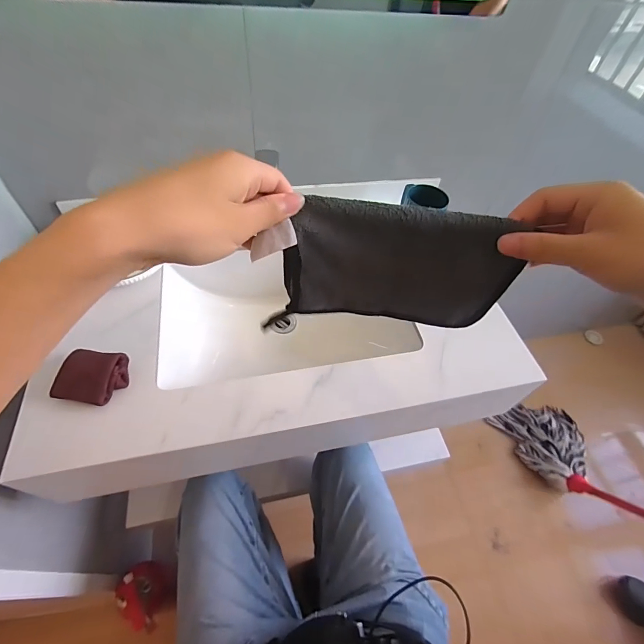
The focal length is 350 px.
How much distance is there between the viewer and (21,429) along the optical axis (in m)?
0.480

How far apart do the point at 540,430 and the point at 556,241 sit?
1.397 metres

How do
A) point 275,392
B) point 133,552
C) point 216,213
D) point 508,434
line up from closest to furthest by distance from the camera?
point 216,213, point 275,392, point 133,552, point 508,434

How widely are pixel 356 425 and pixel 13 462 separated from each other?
0.536 metres

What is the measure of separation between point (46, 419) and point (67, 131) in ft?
1.559

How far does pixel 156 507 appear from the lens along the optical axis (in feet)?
2.766

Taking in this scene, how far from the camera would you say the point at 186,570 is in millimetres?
616

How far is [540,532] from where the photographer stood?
132.6 centimetres

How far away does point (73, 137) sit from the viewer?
1.989 feet

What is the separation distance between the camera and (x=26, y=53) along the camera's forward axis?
1.695 ft

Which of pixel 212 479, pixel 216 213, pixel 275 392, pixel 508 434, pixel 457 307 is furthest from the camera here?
pixel 508 434

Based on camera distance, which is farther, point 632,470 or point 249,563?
point 632,470

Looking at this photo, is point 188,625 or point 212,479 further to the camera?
point 212,479

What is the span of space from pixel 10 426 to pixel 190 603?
1.284 feet

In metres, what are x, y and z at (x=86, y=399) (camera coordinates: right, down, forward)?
(-0.332, 0.109, 0.495)

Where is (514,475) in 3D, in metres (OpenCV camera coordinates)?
(0.728, 0.580, 1.335)

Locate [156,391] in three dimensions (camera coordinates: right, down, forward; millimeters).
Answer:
(-253, 105, 536)

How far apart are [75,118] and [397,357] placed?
26.62 inches

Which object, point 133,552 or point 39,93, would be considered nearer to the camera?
point 39,93

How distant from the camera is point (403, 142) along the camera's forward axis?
841mm

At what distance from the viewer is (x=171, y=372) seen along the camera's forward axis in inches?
22.22

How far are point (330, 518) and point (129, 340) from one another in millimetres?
495

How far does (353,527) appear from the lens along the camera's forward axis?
646mm
